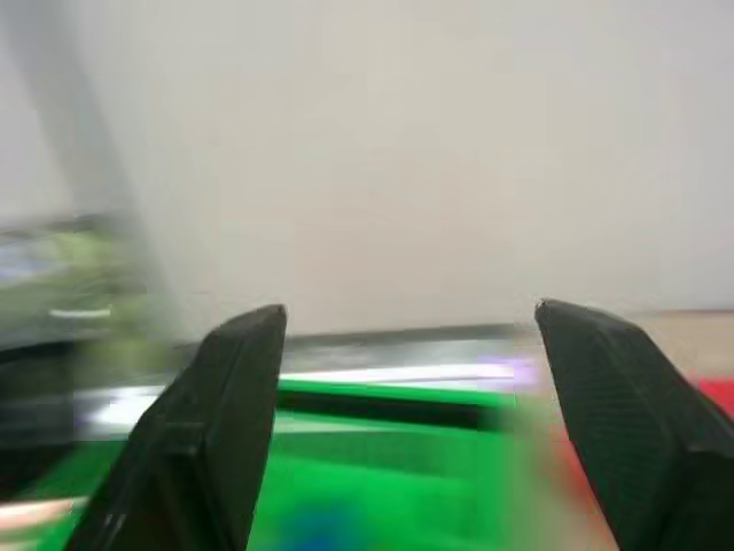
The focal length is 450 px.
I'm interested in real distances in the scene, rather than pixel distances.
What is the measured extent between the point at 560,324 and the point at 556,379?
12 millimetres

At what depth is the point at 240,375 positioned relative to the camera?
71mm

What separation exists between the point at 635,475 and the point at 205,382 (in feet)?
0.211

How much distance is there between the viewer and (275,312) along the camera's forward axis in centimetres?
9.7

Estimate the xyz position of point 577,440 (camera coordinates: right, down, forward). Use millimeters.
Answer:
(38, 30, 82)

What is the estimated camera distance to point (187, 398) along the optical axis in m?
0.065

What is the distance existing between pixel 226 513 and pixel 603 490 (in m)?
0.060

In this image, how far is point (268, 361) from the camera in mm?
90

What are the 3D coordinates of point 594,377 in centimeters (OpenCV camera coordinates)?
(3.9, 1.7, 7.6)

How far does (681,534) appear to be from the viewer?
0.199 ft

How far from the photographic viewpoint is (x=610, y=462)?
0.231ft

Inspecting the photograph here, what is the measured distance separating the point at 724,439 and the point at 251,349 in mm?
70

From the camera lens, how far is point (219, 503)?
63mm

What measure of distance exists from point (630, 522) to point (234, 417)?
0.061 meters

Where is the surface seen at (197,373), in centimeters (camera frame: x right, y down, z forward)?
(-2.6, 1.5, 7.0)

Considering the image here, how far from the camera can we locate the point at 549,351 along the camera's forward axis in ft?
0.319

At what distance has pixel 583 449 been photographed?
8.0 cm
